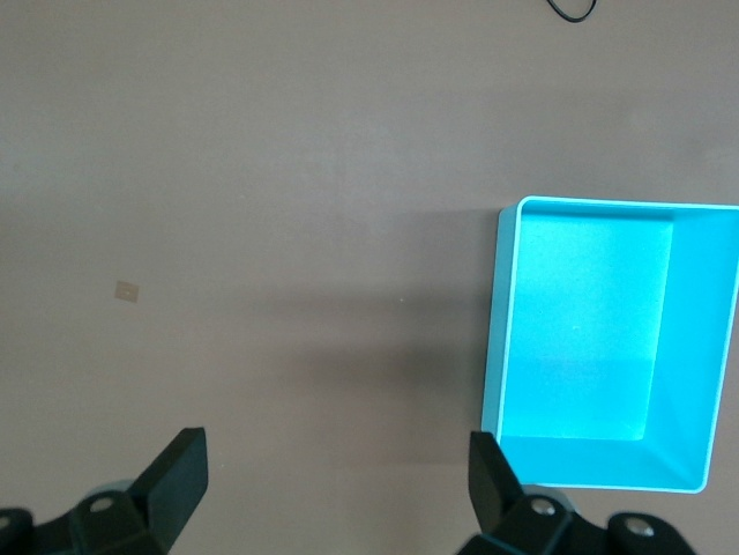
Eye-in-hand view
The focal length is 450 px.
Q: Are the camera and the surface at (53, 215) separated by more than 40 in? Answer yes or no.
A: no
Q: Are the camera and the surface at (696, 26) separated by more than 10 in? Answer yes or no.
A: yes
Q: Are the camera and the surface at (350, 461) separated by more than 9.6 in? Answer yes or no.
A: yes
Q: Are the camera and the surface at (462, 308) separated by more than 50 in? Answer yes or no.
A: no
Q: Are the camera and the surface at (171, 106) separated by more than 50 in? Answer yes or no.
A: no
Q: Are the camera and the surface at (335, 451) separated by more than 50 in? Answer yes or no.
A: no
